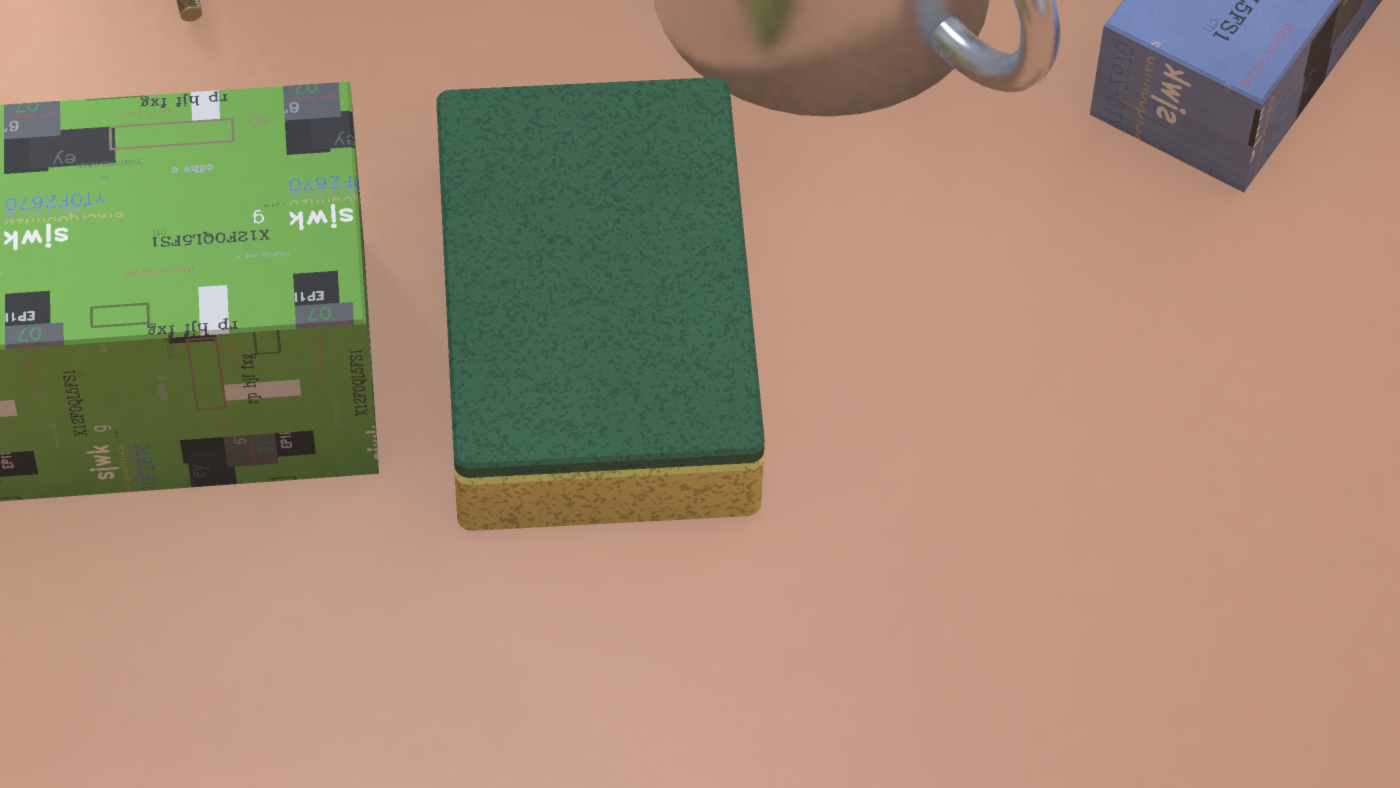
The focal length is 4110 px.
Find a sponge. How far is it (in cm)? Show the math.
Position in the image: (598, 305)
Edges: (446, 311), (749, 295)
Apparent span = √((749 − 446)² + (311 − 295)²) = 303 px
Actual span ≈ 7.4 cm
Distance from the camera = focal length × actual span / apparent span = 4110 × 7.4 / 303 = 100.4 cm
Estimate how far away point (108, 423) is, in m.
0.975
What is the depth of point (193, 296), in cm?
95.4
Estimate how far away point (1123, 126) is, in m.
1.067
